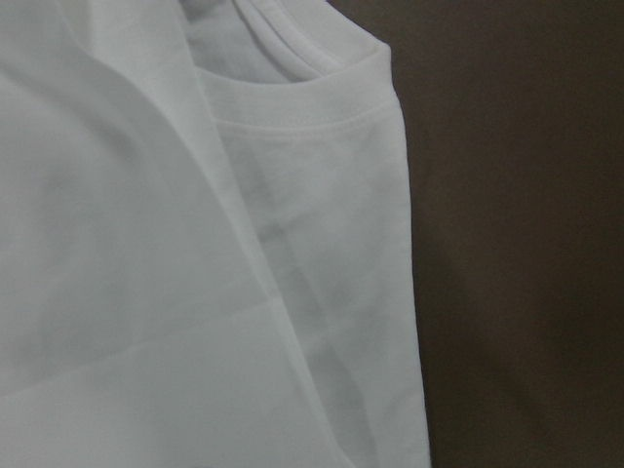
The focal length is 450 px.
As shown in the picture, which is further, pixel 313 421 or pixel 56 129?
pixel 56 129

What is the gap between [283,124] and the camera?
202 mm

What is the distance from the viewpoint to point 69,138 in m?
0.205

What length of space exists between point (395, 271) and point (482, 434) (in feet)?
0.241

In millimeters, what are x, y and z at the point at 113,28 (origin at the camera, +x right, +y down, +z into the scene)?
(-93, -95, 210)

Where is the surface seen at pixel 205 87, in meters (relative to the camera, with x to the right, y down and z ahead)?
(-0.049, -0.066, 0.206)

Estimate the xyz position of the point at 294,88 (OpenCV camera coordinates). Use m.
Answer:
(-0.008, -0.065, 0.204)

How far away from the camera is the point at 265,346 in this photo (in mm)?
189

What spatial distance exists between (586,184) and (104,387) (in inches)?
8.74

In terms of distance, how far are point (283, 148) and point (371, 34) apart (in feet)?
0.218

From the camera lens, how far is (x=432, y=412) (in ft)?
0.602

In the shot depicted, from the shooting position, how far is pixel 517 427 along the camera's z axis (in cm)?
18.1

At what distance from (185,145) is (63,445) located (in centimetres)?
13.7

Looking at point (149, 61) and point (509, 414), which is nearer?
point (509, 414)

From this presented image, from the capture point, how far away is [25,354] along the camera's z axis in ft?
0.639

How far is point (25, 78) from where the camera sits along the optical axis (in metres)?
0.210

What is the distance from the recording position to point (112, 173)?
20.2cm

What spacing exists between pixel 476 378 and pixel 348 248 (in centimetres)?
7.5

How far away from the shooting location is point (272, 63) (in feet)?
0.676

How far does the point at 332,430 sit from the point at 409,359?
4.2 centimetres
